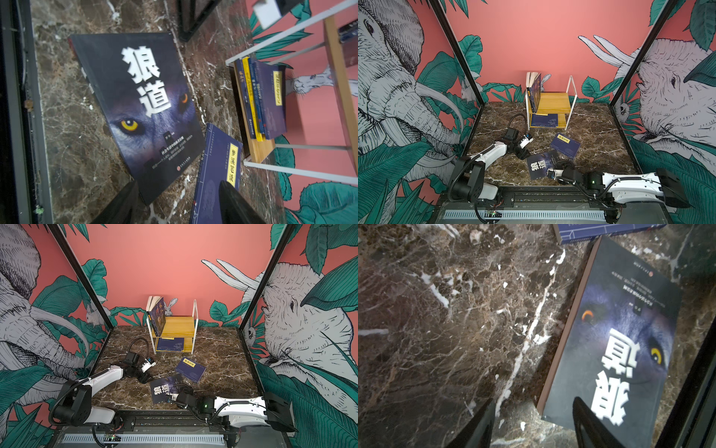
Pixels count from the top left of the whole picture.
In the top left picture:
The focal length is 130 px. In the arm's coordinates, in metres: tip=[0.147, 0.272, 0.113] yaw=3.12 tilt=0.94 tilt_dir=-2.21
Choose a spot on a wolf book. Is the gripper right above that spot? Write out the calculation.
Wolf book: pixel (139, 108)
Going straight down, the gripper lands at: (133, 173)
Offset right in the picture ≈ 0.001 m
Offset up in the picture ≈ 0.078 m
Picture right, in the arm's axes = (cos(yaw), sin(yaw)) = (cos(3.12), sin(3.12)) = (-1.000, 0.022)
Picture up, in the arm's axes = (-sin(yaw), cos(yaw)) = (-0.022, -1.000)
Move = offset right · picture right + offset up · picture up = 0.001 · (-1.000, 0.022) + 0.078 · (-0.022, -1.000) = (-0.003, -0.078) m
New position = tip + move = (0.147, 0.272) + (-0.003, -0.078) = (0.144, 0.194) m
Distance to move = √((-0.003)² + (-0.078)²) = 0.078 m
Lined up (within 0.02 m)? 0.078 ≥ 0.02, so no
